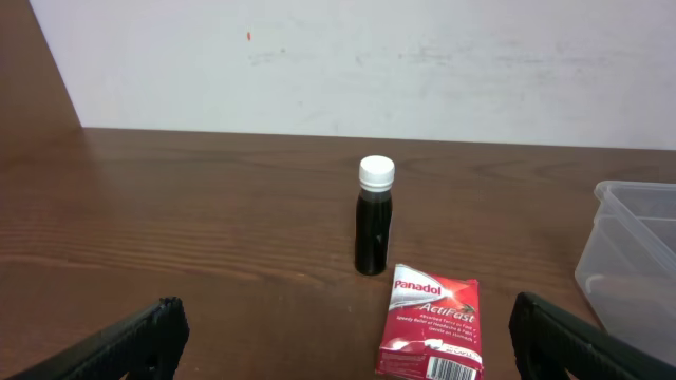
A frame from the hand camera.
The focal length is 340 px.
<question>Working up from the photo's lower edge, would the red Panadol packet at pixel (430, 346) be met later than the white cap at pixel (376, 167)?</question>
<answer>no</answer>
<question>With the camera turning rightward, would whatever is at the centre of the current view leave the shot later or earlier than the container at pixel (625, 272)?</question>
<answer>earlier</answer>
